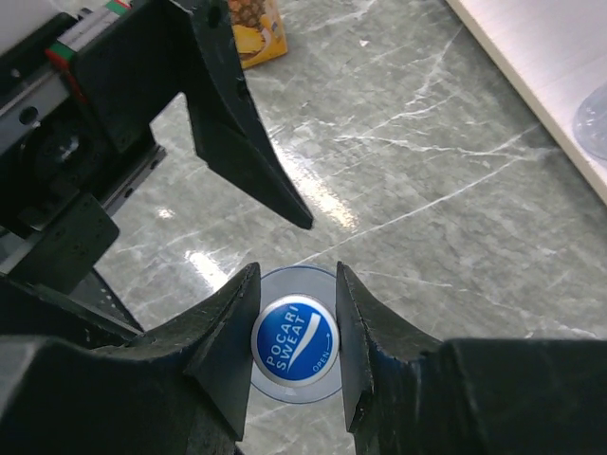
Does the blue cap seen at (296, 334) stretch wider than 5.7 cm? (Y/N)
N.
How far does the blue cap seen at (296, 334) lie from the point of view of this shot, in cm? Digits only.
12.1
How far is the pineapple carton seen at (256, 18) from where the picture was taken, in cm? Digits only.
38.6
